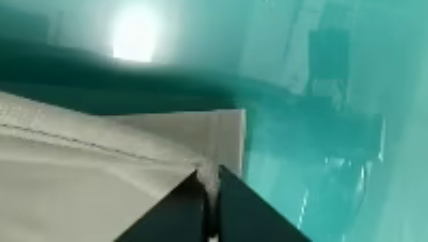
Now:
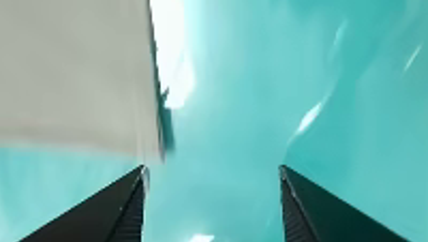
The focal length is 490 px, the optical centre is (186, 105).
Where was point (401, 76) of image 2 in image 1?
out of view
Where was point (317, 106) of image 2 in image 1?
out of view
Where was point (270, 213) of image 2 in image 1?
out of view
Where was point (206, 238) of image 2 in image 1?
out of view
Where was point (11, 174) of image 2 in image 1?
out of view
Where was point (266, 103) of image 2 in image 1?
out of view
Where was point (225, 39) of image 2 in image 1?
out of view
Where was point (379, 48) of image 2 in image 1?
out of view
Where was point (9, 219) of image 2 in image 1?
out of view
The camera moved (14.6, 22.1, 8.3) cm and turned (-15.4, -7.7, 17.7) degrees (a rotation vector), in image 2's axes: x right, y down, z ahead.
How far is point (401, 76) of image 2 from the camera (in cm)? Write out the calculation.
In image 1: out of view, so can't triangulate
Depth by eye ≈ 28.3 cm
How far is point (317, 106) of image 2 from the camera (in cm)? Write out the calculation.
In image 1: out of view, so can't triangulate
Depth by eye ≈ 30.3 cm
